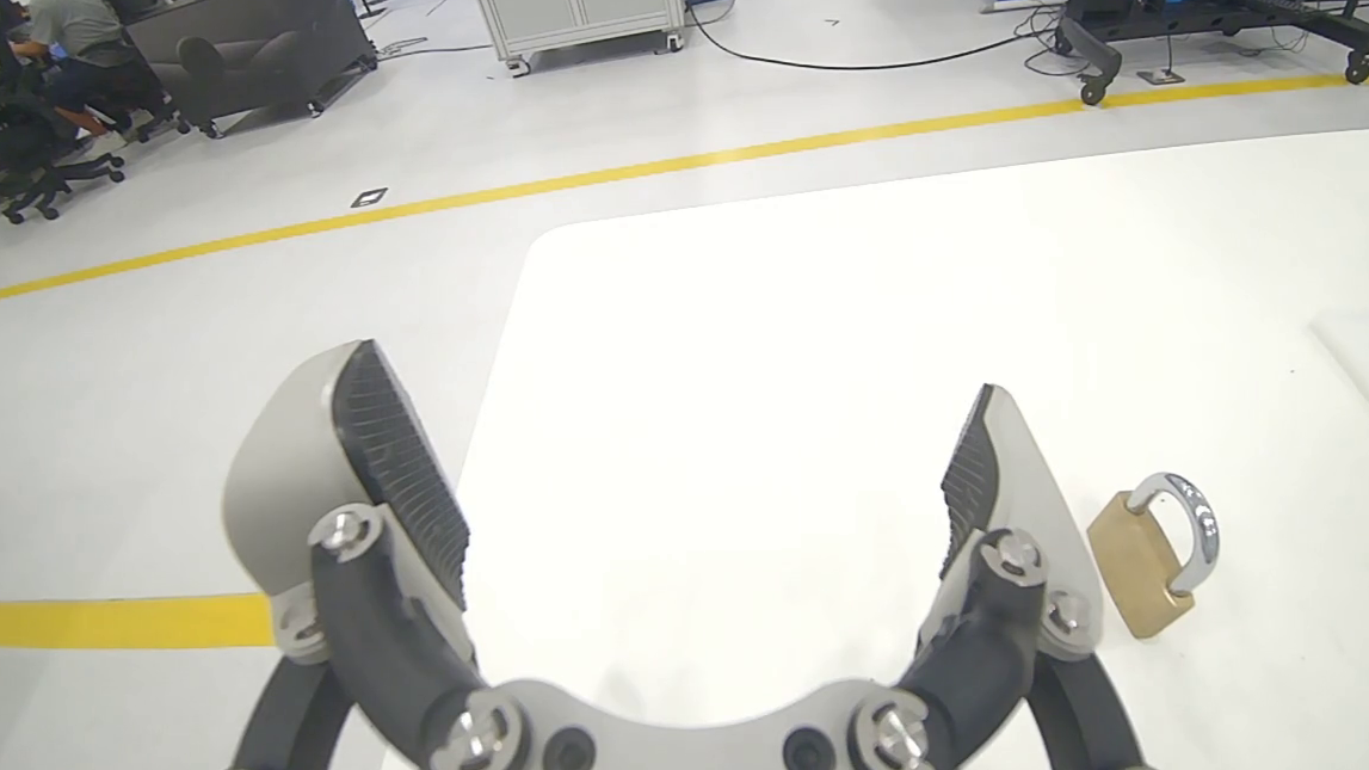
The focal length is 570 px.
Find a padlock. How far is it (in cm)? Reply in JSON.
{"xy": [1151, 586], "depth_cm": 19.8}
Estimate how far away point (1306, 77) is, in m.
1.76
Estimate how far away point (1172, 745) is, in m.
0.18
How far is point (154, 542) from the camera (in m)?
1.22
